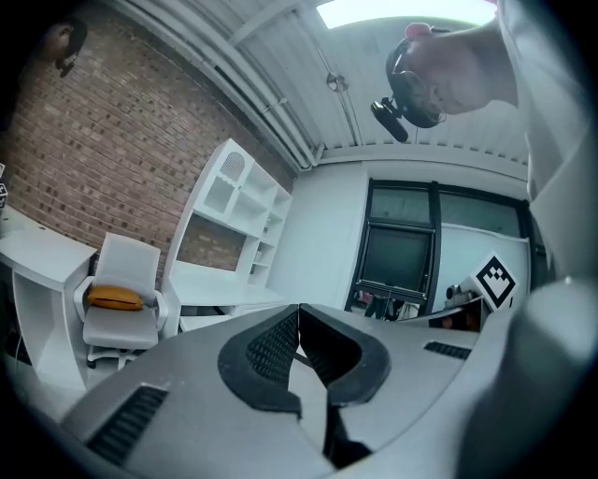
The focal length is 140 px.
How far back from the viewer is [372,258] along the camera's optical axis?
65.43 inches

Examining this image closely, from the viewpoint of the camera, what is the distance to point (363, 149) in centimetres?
166.2

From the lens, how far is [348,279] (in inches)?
55.68

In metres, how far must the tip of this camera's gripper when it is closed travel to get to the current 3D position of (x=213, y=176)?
1.124

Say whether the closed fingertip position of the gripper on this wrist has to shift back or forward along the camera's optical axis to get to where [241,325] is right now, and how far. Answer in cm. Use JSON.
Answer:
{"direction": "back", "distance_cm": 4.3}

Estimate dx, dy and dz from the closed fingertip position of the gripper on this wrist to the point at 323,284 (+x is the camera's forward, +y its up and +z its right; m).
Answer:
(1.394, -0.466, 0.280)

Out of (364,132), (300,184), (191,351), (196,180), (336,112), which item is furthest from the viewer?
(300,184)

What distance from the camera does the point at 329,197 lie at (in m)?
1.822

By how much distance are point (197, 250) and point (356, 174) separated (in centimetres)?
205.9

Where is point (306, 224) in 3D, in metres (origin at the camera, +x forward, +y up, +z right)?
(1.859, 0.182, 0.111)

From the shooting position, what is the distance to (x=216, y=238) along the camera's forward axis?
1.299 metres

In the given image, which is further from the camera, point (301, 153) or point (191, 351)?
point (301, 153)

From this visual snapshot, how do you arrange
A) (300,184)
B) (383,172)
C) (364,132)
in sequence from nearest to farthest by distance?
1. (364,132)
2. (383,172)
3. (300,184)

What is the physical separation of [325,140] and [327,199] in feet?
2.995

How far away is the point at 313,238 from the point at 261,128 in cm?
152.5

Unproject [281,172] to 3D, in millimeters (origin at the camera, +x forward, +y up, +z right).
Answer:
(1947, 950, -231)

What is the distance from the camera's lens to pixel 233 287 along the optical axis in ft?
3.578

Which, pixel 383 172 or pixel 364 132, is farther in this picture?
pixel 383 172

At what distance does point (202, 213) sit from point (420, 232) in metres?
2.262

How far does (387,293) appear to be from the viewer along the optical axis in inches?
55.22

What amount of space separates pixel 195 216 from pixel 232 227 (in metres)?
0.353

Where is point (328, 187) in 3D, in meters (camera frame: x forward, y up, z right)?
(1.880, 0.698, 0.428)

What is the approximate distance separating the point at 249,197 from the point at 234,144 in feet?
1.578

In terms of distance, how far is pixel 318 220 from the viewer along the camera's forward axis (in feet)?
5.889

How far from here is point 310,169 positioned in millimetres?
2137

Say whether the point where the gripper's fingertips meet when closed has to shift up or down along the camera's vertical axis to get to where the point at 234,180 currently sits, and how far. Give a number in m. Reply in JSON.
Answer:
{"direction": "up", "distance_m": 0.530}
